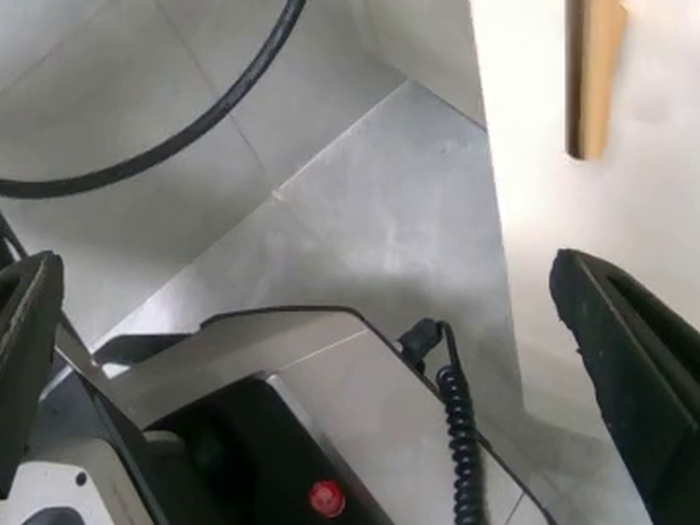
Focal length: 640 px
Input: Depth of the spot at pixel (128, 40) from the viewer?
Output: 26.4 inches
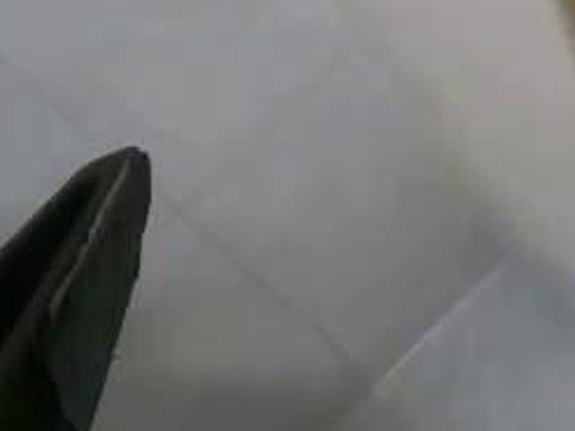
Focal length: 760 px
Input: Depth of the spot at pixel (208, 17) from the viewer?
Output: 22.8 inches
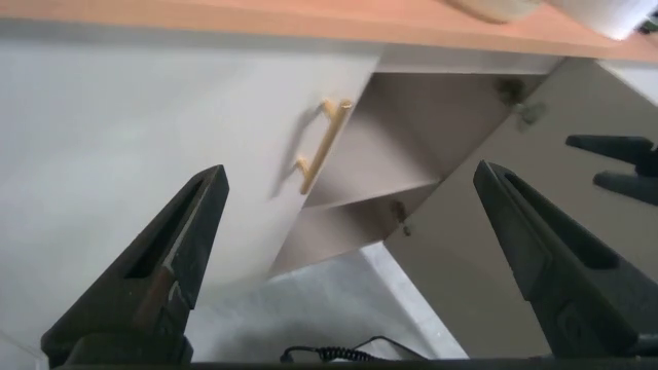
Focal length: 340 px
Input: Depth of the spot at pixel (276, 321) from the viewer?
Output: 33.7 inches
